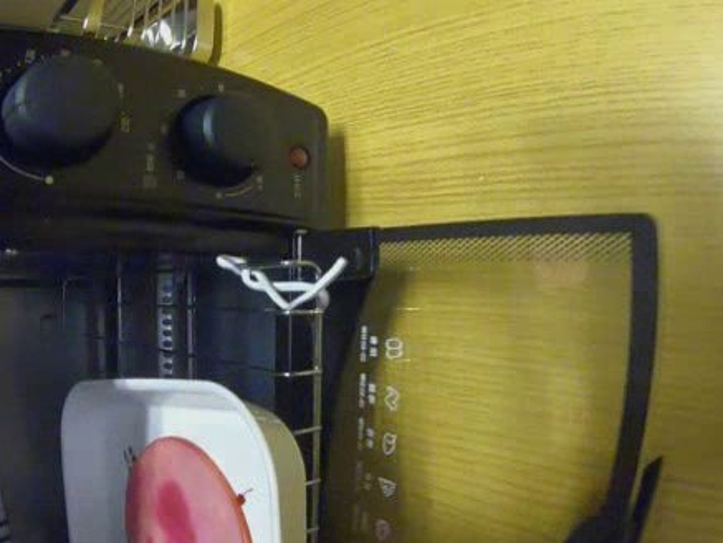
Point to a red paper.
red paper not visible
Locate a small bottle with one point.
small bottle not visible
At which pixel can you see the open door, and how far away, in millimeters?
(502, 399), 191mm
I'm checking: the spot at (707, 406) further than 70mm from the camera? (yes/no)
yes
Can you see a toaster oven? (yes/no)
yes
